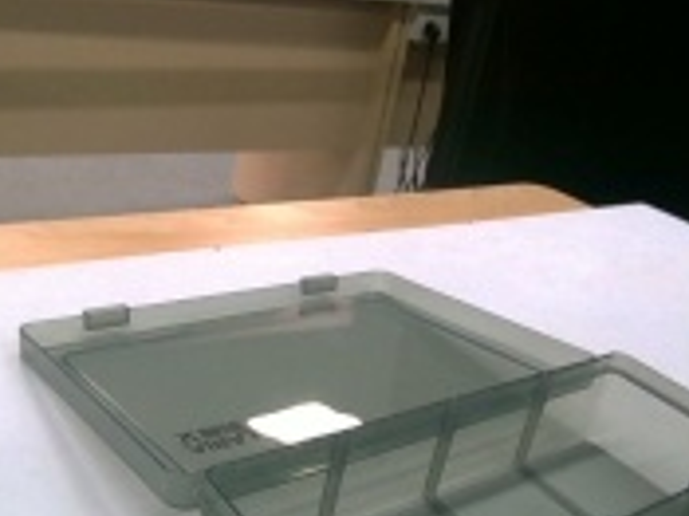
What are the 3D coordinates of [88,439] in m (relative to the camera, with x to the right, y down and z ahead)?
(-0.095, 0.067, 0.309)

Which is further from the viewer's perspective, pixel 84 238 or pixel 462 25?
pixel 462 25

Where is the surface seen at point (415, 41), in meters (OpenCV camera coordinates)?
(0.151, -0.478, 1.903)

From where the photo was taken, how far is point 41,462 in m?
0.29

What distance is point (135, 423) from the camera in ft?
0.98

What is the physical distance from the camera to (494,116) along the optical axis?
1.41 meters

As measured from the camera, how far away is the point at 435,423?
298mm

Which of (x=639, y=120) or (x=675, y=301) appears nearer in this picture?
(x=675, y=301)

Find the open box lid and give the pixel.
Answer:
(301, 419)

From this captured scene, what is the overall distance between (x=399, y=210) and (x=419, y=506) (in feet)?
1.30

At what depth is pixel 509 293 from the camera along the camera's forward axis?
1.685 feet

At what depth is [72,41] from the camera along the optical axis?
5.025 feet

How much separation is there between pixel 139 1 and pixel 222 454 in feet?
4.64

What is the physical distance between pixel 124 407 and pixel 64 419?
2.3 cm

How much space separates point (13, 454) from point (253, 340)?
12.7cm

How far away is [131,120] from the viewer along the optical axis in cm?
166.2

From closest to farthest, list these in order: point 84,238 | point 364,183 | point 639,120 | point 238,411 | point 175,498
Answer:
point 175,498
point 238,411
point 84,238
point 639,120
point 364,183

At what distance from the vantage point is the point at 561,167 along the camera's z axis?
4.704 ft
